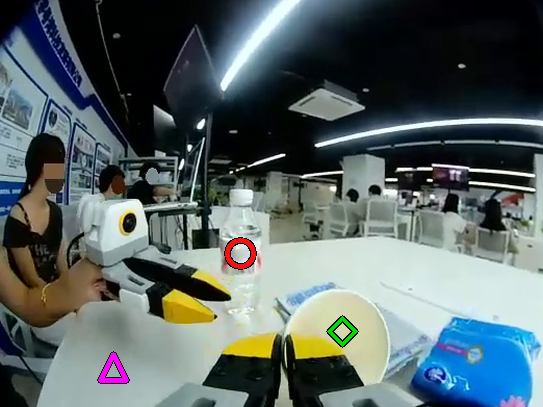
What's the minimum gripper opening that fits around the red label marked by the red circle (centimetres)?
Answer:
5.3 cm.
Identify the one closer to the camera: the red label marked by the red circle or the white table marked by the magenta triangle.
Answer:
The white table.
